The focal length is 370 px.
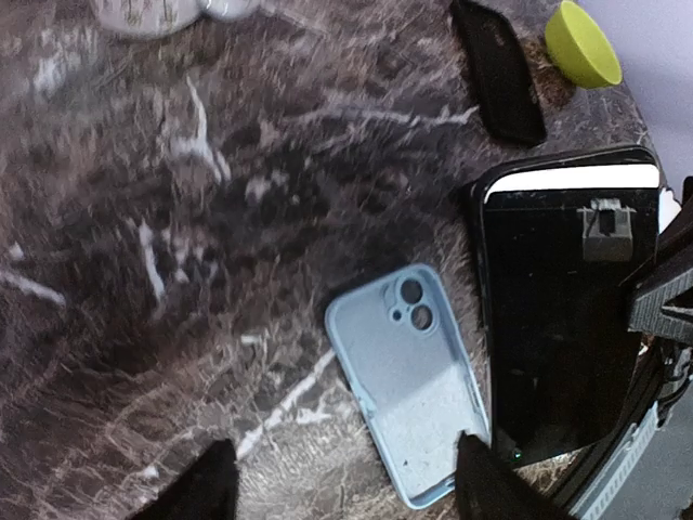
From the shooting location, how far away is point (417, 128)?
0.806ft

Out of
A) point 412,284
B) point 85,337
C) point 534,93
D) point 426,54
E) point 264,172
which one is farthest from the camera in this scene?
point 534,93

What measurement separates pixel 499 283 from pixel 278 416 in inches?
5.47

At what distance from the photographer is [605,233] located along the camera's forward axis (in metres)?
0.103

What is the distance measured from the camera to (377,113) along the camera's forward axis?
23.6 centimetres

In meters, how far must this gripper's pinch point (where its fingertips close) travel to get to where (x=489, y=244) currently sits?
0.074

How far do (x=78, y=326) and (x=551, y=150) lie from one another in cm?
39.2

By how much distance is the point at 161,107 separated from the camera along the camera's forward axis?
0.613 feet

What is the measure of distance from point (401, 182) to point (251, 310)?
123 millimetres

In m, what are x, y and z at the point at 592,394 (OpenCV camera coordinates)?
(0.109, 0.057, 0.126)

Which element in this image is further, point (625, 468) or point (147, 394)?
point (625, 468)

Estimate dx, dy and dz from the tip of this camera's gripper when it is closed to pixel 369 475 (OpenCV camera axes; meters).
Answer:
(0.017, 0.077, 0.110)

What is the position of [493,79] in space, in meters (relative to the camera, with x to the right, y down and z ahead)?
(0.136, -0.159, 0.279)

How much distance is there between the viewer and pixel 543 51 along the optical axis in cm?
33.1

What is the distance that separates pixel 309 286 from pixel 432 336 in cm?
8.5

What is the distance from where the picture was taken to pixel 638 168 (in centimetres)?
9.3

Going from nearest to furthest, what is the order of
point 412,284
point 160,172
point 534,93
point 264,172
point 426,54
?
point 160,172 < point 264,172 < point 412,284 < point 426,54 < point 534,93

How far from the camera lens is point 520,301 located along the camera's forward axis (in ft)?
0.366

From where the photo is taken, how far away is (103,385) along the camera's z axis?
0.522 feet

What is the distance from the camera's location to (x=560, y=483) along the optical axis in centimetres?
26.0

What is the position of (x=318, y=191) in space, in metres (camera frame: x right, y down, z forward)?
(-0.011, -0.041, 0.214)

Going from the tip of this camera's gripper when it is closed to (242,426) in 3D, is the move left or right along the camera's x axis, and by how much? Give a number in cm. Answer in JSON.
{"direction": "left", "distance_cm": 5.4}

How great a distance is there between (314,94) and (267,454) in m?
0.217

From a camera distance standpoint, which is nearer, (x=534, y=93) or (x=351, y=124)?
(x=351, y=124)

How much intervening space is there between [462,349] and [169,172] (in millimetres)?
205

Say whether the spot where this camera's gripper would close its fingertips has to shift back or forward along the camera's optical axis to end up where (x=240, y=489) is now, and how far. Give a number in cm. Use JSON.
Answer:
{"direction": "back", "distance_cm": 2.0}

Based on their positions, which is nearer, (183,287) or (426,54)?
(183,287)
